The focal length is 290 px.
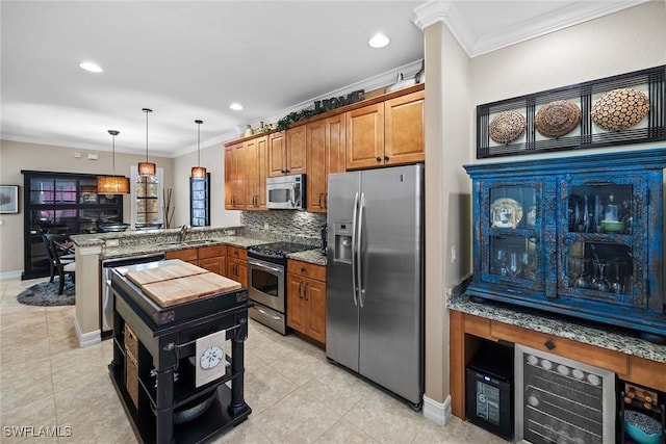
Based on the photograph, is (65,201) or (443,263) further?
(65,201)

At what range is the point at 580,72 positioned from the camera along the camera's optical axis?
2.04 metres

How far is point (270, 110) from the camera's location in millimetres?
4309

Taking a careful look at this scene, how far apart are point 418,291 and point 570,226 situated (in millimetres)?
1035

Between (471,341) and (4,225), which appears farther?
(4,225)

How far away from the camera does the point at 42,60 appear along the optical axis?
279 centimetres

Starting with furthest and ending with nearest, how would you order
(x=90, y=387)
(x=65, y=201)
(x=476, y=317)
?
(x=65, y=201) > (x=90, y=387) > (x=476, y=317)

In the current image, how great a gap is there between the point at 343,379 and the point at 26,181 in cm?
733

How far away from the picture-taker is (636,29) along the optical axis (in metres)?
1.84

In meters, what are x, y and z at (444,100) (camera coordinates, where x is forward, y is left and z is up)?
(2.04, -0.79, 0.87)

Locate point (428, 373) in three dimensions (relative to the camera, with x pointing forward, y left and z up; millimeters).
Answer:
(2113, -699, -1116)

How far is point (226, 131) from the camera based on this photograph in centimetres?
555

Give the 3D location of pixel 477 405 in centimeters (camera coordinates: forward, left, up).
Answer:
(201, -101, -128)

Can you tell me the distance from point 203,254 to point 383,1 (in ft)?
11.9

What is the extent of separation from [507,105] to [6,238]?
28.4ft

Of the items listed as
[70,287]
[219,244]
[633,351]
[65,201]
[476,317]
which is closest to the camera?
[633,351]

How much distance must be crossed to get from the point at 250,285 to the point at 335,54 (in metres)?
2.86

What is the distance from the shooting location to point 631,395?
1569mm

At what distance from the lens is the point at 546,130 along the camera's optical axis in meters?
2.15

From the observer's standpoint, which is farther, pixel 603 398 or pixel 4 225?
pixel 4 225

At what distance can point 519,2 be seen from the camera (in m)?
1.94

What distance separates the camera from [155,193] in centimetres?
758

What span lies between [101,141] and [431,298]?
749cm
